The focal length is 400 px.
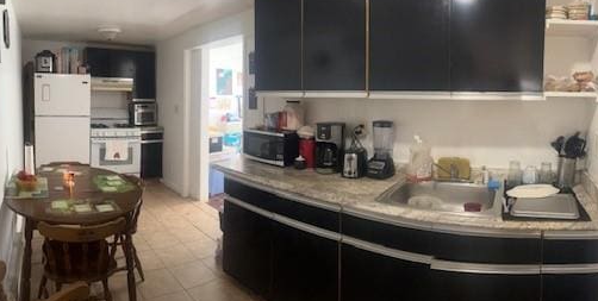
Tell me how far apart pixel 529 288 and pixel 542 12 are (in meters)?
1.13

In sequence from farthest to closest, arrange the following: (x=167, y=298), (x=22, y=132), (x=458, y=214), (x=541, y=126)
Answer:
(x=22, y=132) > (x=167, y=298) > (x=541, y=126) > (x=458, y=214)

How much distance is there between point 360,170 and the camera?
2234mm

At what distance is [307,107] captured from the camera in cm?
278

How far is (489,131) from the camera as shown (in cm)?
214

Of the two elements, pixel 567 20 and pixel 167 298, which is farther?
pixel 167 298

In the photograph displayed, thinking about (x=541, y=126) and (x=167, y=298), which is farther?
(x=167, y=298)

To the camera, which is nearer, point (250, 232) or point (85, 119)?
point (250, 232)

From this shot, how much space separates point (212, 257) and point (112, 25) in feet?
9.43

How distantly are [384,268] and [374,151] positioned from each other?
87cm

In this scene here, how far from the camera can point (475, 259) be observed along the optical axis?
4.94 feet

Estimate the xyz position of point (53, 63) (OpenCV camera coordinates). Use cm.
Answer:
(-295, -104, 480)

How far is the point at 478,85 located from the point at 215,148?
3.85m

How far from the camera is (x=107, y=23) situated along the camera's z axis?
4221mm

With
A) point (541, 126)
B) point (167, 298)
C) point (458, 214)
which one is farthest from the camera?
point (167, 298)

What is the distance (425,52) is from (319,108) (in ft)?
3.10

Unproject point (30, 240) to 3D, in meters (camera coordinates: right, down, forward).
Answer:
(-1.38, 0.46, 2.09)

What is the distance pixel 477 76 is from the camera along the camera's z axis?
181cm

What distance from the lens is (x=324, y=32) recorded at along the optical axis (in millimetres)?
2216

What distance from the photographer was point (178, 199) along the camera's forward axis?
4.88m

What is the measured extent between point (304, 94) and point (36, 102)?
12.2 ft

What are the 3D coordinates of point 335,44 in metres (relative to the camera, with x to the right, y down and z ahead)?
(0.20, -0.58, 2.17)

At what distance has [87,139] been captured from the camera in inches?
188
